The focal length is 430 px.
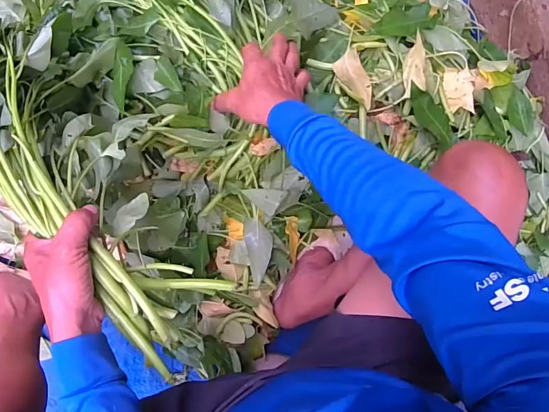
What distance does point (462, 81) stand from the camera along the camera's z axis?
0.719 meters

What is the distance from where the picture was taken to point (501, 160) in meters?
0.413

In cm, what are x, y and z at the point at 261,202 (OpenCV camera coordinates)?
(-2.0, -0.6, 68.5)

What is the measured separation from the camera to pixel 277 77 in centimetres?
56.0

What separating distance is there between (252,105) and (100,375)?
371 millimetres

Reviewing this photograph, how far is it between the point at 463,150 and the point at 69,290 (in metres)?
0.434

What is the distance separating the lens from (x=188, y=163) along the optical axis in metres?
0.729

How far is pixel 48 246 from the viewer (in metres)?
0.387

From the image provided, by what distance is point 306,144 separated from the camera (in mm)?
476

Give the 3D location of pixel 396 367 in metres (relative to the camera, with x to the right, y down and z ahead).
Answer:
(0.142, 0.185, 0.452)

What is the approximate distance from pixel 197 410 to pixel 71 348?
219 millimetres

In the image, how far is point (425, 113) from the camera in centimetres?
68.6

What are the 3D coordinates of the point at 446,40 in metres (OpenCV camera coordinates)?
(0.349, -0.317, 0.752)

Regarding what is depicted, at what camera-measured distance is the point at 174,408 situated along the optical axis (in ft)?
1.530

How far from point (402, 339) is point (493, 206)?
179mm

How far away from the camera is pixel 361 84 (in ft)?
2.178
